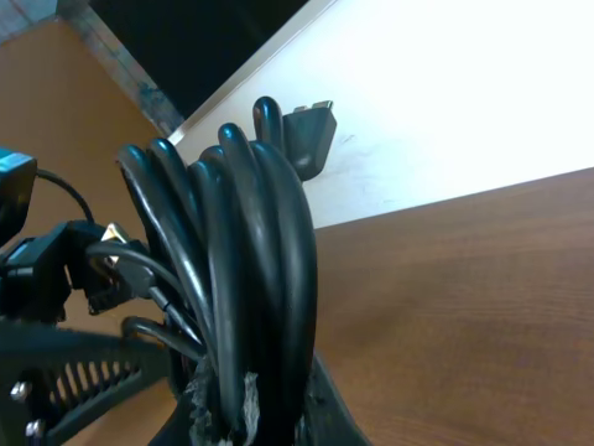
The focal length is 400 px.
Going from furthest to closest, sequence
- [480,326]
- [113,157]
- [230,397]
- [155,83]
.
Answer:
[155,83] → [113,157] → [480,326] → [230,397]

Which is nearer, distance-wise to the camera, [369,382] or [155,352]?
[155,352]

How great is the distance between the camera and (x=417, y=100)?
60.8cm

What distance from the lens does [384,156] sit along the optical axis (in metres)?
0.713

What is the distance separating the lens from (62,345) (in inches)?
6.42

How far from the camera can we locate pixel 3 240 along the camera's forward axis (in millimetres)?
190

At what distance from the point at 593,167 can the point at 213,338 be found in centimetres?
61.2

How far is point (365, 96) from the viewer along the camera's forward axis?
2.140 feet

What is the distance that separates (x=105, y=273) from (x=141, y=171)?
0.681ft

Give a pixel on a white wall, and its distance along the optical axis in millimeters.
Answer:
[499,86], 530 millimeters

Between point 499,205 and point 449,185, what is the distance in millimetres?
98

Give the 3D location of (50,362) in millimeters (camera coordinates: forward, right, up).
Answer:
(161, -103, -58)

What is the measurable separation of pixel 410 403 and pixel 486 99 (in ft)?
1.307

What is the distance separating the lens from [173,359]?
18.4cm

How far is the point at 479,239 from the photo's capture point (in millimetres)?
564

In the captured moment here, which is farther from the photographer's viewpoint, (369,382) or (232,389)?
(369,382)

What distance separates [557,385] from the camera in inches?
13.84

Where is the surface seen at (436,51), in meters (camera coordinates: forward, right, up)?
(0.544, 0.185, 0.228)
